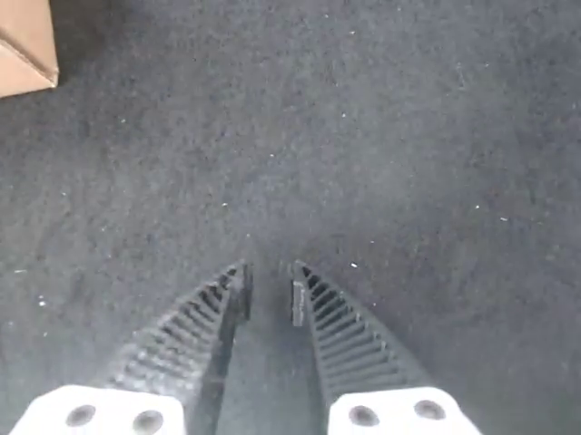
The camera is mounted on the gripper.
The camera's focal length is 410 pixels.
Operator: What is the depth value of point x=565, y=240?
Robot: 15.3 cm
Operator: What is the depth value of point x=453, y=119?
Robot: 16.2 cm
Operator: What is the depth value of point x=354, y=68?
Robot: 16.5 cm
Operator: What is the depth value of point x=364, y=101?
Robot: 16.3 cm
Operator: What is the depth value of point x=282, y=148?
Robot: 15.9 cm
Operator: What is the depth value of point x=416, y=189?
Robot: 15.7 cm
